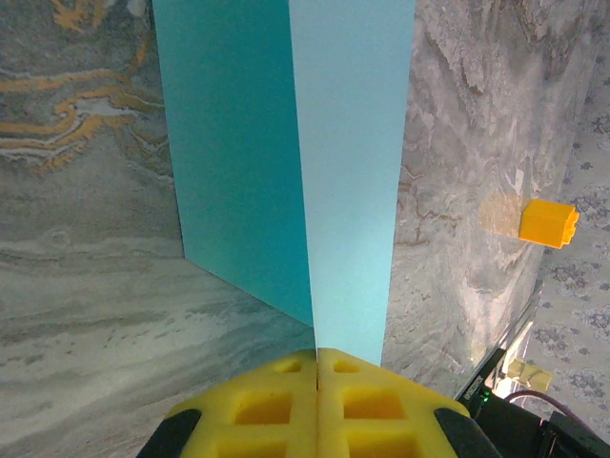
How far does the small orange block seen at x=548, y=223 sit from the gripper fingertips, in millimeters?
Around 351 millimeters, I'd say.
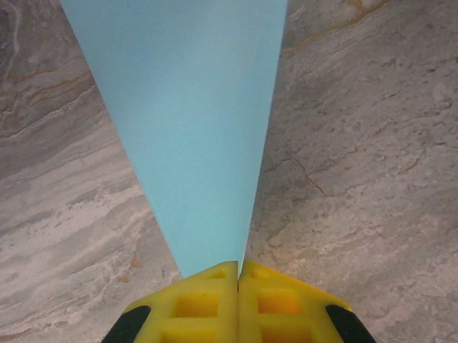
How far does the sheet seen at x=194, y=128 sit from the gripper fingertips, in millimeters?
Around 55 millimeters, I'd say.
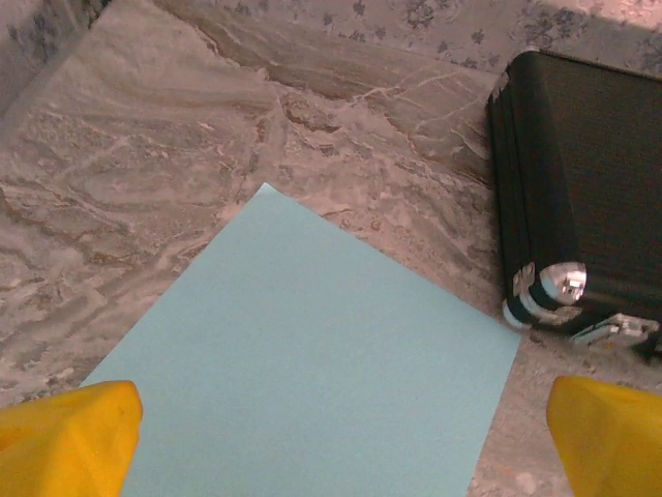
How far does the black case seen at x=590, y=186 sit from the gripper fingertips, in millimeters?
Around 212 millimeters, I'd say.
